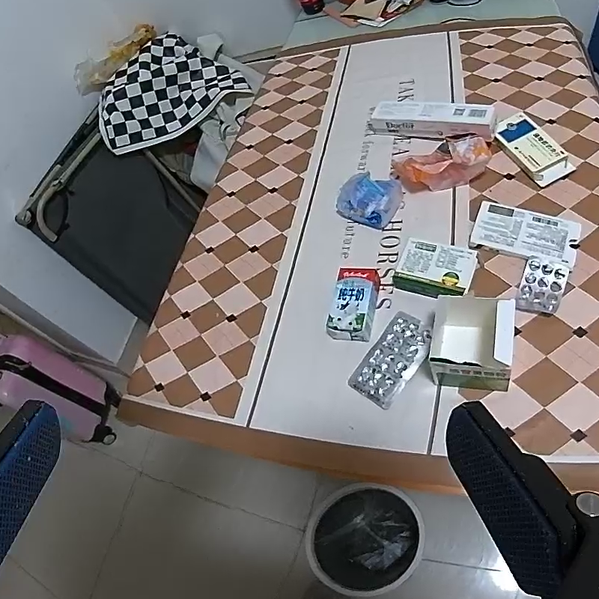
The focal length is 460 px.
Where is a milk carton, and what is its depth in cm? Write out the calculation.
Pixel: (353, 305)
Edge pixels: (346, 339), (360, 269)
Apparent size = √((360 − 346)² + (339 − 269)²) = 71 px
Real size ≈ 8.9 cm
Depth = focal length × real size / apparent size = 460 × 8.9 / 71 = 57.7 cm
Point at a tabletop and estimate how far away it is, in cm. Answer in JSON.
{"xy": [227, 243], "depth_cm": 73.2}
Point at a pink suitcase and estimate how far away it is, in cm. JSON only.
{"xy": [48, 374], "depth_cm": 128.4}
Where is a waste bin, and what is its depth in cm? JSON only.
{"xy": [366, 537], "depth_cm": 93.7}
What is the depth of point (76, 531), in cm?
131.4
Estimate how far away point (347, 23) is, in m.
0.977
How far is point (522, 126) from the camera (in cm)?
58.1
